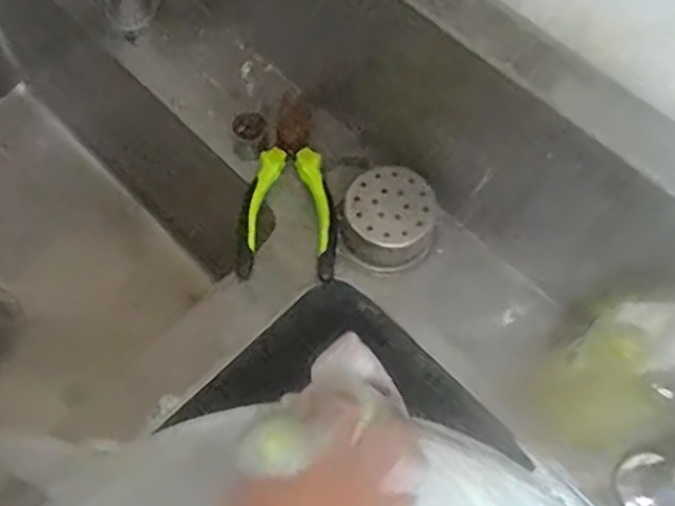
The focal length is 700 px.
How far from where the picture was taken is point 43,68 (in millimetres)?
906

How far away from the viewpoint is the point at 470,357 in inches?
20.48

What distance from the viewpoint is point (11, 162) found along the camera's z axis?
906 mm

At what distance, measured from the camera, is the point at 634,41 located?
392mm

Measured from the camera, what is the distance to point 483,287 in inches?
20.96

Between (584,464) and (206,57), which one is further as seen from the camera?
(206,57)

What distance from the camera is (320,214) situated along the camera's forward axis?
0.530m

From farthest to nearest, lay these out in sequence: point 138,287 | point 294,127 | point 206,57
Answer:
point 138,287 → point 206,57 → point 294,127

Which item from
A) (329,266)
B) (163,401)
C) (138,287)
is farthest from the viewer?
(138,287)

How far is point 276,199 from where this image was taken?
552 millimetres

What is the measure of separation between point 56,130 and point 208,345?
56.7 centimetres

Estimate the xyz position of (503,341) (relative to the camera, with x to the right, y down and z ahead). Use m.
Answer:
(0.116, 0.063, 0.521)

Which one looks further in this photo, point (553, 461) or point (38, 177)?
point (38, 177)

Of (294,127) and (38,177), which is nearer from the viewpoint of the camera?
(294,127)

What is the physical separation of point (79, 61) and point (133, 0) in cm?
35.6

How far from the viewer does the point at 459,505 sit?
0.527m

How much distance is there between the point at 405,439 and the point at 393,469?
0.066ft

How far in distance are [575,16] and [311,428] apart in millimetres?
284

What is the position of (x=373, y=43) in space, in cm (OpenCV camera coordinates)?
(2.6, -15.8, 53.7)

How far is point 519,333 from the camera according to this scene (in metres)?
0.521

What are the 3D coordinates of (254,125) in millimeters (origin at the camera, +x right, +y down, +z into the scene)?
(-64, -99, 539)

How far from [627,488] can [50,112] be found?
79.4 centimetres

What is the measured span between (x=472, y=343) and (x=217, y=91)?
0.918ft
